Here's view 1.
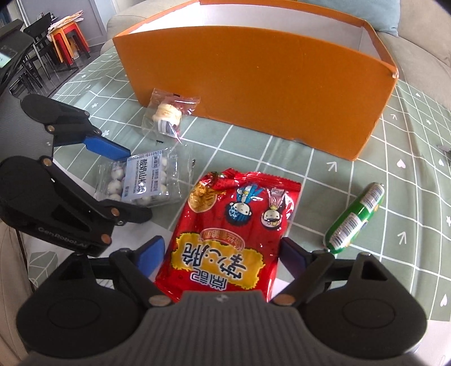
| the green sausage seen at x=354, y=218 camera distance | 14 cm. |
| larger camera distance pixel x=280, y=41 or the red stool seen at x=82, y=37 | The red stool seen at x=82, y=37. |
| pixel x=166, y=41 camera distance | 16 cm. |
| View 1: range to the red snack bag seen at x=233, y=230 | 13 cm. |
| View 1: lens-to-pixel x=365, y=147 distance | 20 cm. |
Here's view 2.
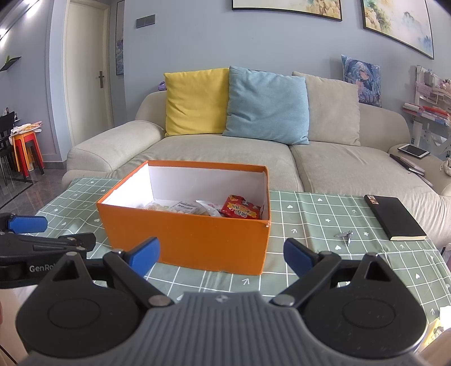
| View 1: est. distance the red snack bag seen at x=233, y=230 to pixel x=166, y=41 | 18 cm. |
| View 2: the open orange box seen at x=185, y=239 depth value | 31 cm. |
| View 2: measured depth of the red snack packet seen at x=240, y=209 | 42 cm. |
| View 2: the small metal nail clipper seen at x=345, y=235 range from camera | 41 cm. |
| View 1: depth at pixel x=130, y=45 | 18 cm. |
